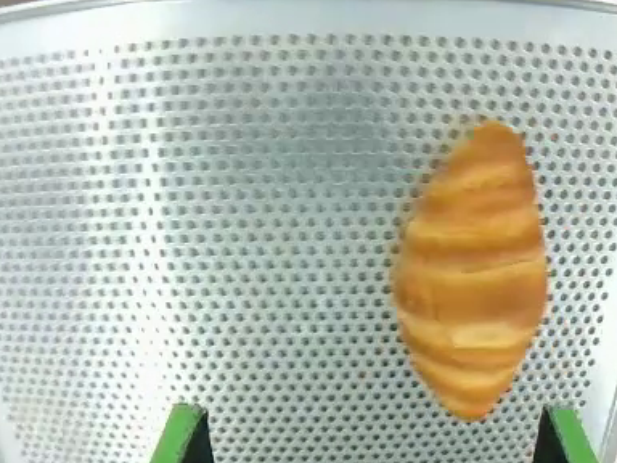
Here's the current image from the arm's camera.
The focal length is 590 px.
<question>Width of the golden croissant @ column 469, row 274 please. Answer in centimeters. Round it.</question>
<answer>7 cm.</answer>
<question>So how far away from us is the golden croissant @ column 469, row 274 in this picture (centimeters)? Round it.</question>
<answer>24 cm.</answer>
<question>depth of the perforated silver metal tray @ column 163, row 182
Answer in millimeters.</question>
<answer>262 mm.</answer>
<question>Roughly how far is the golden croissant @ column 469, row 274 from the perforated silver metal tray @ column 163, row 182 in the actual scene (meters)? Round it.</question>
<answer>0.15 m.</answer>
